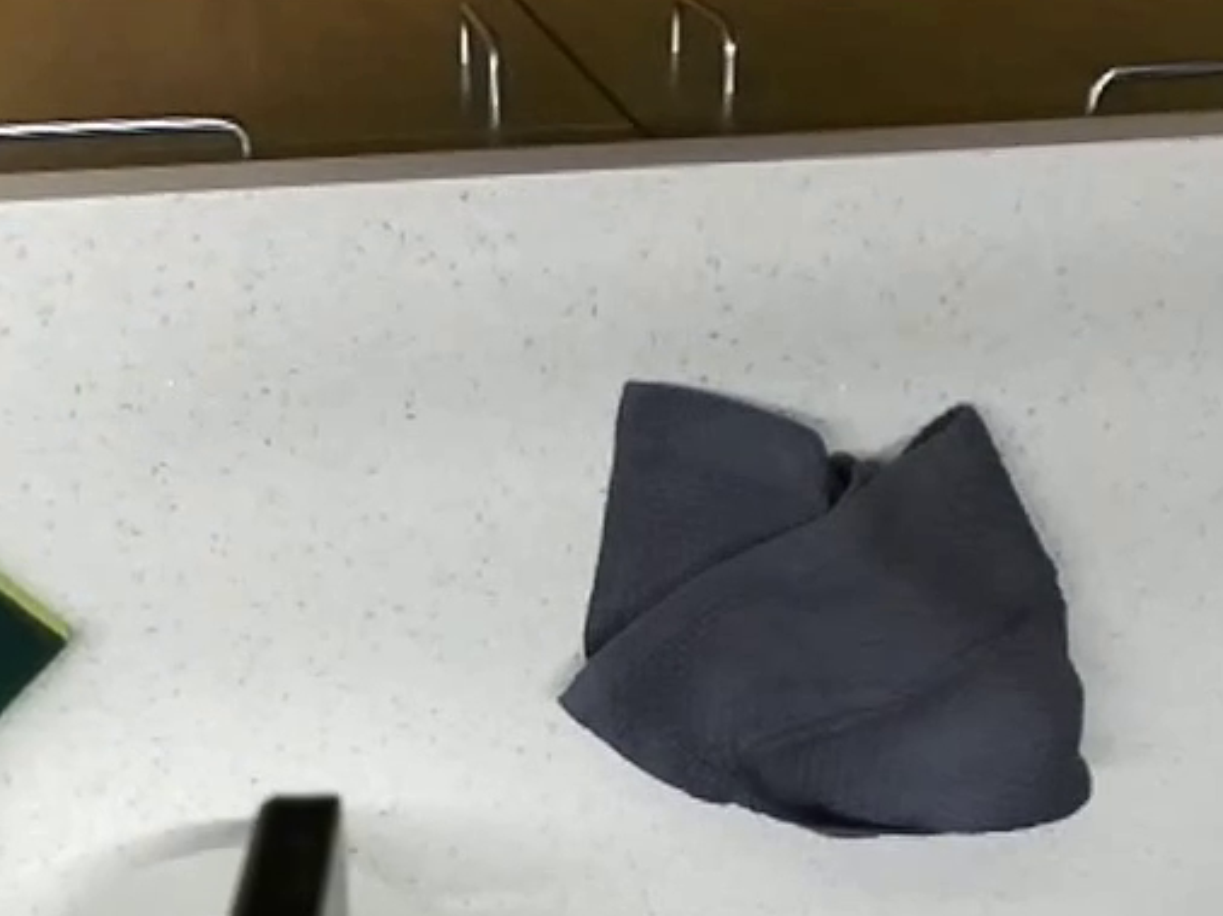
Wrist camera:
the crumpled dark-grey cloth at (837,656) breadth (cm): 17
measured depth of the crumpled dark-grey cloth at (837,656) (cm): 62
